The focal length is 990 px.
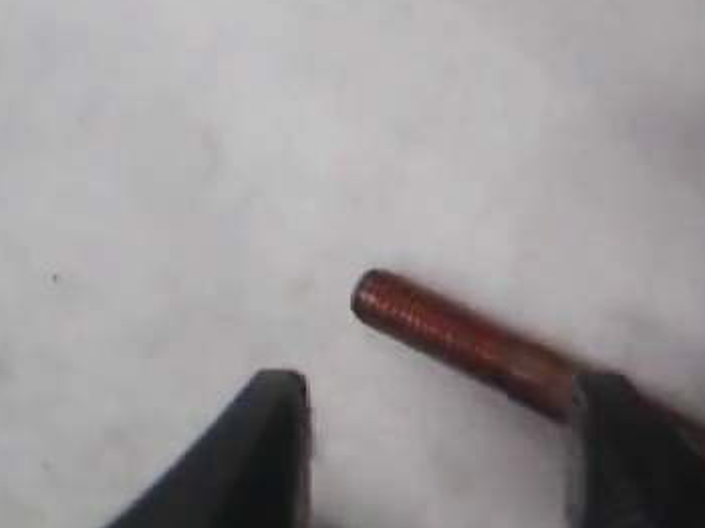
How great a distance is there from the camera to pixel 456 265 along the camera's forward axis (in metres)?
0.169

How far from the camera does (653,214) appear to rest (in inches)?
6.23

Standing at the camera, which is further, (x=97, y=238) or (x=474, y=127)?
(x=97, y=238)

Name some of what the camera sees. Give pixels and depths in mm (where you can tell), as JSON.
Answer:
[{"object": "white bench", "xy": [43, 33], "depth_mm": 193}, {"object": "copper-coloured bolt", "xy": [565, 379]}]

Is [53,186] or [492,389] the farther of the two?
[53,186]

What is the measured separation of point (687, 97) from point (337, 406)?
80mm

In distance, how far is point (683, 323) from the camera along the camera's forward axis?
157mm

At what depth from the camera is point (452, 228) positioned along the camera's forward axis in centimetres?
16.9

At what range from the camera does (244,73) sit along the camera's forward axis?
0.592 feet

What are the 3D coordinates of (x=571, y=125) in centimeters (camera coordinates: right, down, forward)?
(3.7, -2.3, 16.2)

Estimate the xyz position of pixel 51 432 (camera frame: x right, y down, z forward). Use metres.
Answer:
(-0.055, 0.030, 0.194)

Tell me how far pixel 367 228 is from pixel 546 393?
42 millimetres

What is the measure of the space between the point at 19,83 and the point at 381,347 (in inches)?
3.44

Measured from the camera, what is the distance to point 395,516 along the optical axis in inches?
6.81

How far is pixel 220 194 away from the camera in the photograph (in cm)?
18.2

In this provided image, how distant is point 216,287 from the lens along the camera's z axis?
0.600 ft

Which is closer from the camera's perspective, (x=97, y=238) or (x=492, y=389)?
(x=492, y=389)

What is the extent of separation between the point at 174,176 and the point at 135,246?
1.5 cm
